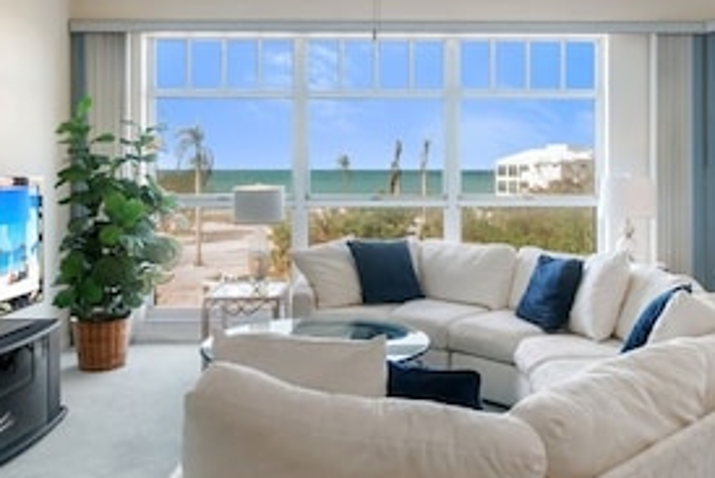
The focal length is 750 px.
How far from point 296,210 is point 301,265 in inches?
44.2

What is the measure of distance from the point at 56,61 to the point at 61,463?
10.5 feet

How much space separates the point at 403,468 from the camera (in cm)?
163

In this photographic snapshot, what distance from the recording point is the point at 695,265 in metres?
5.86

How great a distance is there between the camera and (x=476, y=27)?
18.8 feet

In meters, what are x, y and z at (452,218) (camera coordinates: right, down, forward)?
(0.80, -0.19, 6.14)

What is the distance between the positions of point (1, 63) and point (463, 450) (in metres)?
4.32

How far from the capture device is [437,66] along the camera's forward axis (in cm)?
611

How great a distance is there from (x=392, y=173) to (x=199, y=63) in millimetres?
1823

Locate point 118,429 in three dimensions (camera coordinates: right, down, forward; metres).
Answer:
(-1.21, 0.97, 4.04)

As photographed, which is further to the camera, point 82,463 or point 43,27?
point 43,27

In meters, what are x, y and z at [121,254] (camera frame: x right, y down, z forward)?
(-1.53, 0.09, 5.04)

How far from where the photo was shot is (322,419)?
65.4 inches

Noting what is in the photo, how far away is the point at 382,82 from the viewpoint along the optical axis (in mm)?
6106

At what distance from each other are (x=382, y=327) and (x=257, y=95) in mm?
2710

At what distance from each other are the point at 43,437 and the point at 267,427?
2737mm

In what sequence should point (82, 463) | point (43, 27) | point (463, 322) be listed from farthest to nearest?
point (43, 27) > point (463, 322) > point (82, 463)

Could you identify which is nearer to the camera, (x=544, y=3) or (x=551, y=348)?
(x=551, y=348)

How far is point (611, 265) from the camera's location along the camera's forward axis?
408 cm

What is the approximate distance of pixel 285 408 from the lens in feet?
5.45

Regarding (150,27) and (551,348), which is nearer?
(551,348)

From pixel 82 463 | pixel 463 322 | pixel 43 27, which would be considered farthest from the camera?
pixel 43 27

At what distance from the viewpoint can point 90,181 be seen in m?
5.03
